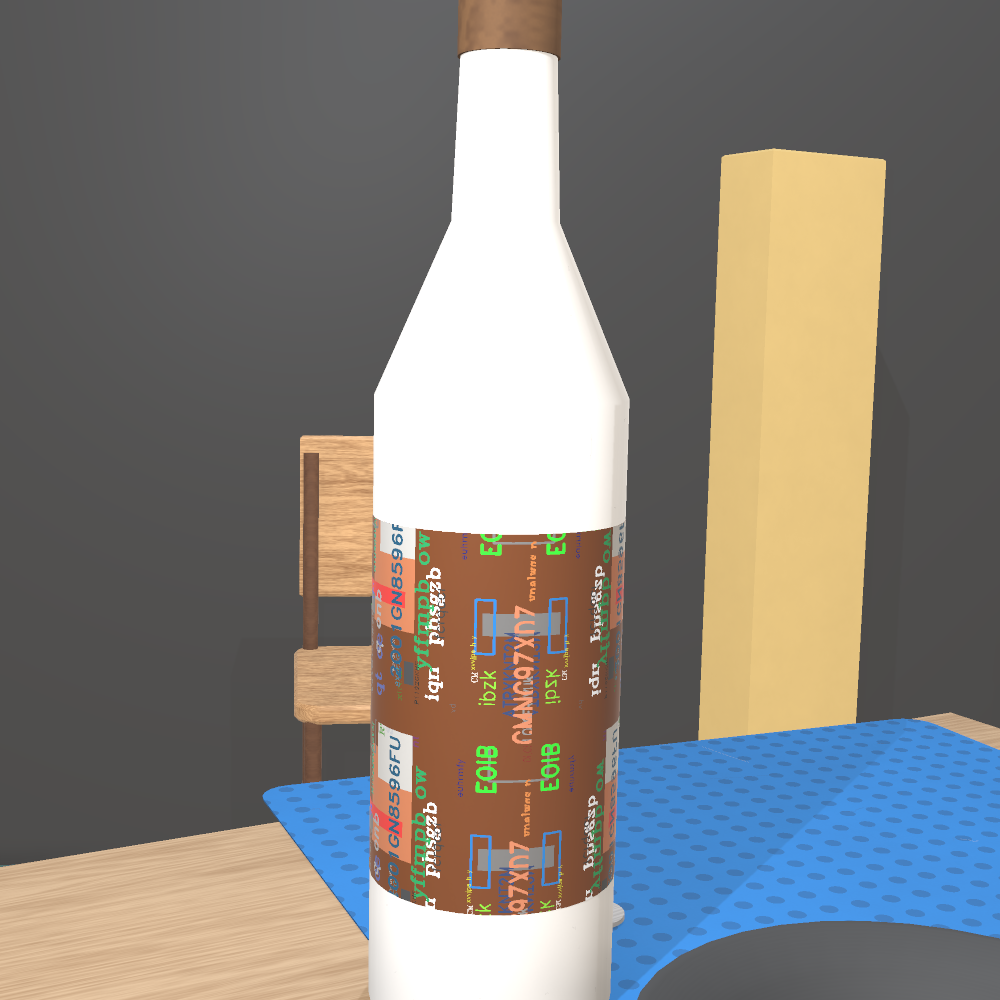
As the crow flies, the bottle at (498,572) to pixel (355,31) is 2.45 metres.
The camera sees the bottle at (498,572) at a depth of 0.40 metres.
As far as I can tell, pixel (790,104) is 2.80 metres from the camera.
The real-world distance between pixel (360,683) and pixel (438,678) is approximately 2.02 metres.
The distance from pixel (510,994) to pixel (790,104) is 2.62 metres.
As the crow flies, pixel (263,535) to pixel (466,622) is 2.41 metres.
As far as I can tell, pixel (360,683) is 2.39 metres from the camera.
